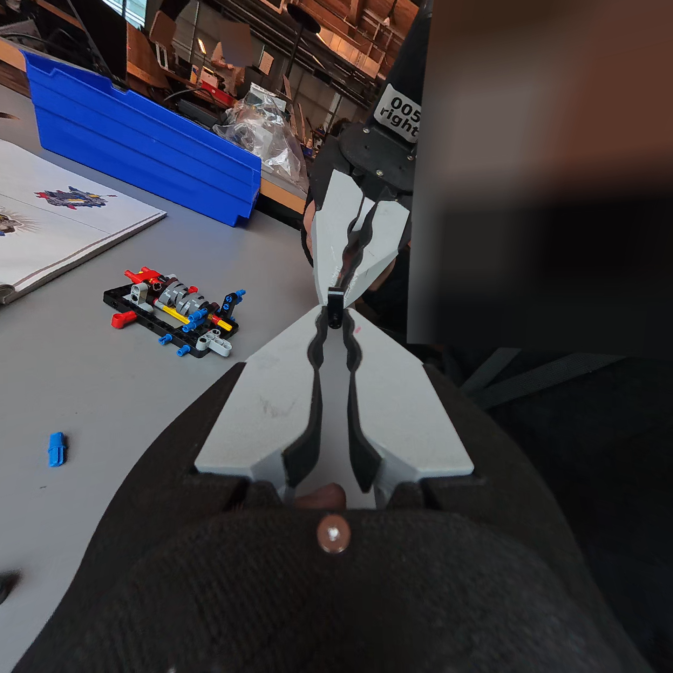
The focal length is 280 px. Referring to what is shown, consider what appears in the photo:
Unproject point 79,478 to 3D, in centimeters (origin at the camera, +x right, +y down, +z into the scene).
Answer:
(-11.9, 6.6, 13.0)

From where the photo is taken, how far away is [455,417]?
7.6 cm

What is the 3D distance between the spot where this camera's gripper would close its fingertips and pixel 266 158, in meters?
0.704

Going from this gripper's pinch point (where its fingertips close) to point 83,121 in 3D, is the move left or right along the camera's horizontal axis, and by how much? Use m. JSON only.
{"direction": "left", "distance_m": 0.340}

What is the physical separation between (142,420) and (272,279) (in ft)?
0.875

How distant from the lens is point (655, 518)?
5.99 inches

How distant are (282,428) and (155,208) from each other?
447 mm

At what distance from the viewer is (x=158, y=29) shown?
7.909 feet

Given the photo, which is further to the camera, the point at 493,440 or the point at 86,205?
the point at 86,205

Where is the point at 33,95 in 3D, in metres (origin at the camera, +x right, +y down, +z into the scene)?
(-0.385, -0.306, 0.359)

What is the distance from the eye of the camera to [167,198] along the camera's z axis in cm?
45.2

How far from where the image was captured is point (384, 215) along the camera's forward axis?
7.76 inches

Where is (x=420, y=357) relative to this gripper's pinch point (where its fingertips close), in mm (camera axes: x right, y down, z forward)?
(124, 46, 264)

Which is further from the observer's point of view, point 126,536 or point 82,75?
point 82,75

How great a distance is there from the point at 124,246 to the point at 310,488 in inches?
12.03

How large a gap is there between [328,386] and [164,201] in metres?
0.409

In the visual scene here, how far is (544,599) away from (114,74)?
3.494ft

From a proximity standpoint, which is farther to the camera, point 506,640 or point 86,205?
point 86,205

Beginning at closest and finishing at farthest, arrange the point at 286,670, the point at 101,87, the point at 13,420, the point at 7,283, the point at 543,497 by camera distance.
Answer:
the point at 286,670, the point at 543,497, the point at 13,420, the point at 7,283, the point at 101,87

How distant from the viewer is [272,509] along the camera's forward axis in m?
0.054

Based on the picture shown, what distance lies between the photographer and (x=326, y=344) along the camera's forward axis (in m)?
0.325

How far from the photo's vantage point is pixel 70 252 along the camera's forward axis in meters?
0.241

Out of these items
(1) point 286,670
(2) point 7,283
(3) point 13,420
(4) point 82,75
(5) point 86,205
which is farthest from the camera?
(4) point 82,75

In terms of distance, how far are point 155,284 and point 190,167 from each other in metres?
0.305

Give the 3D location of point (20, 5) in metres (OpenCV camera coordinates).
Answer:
(-3.137, -3.279, 2.800)

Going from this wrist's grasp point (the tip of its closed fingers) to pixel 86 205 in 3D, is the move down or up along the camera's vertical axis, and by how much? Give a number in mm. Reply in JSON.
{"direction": "up", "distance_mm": 130}

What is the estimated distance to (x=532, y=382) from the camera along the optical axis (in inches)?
9.38
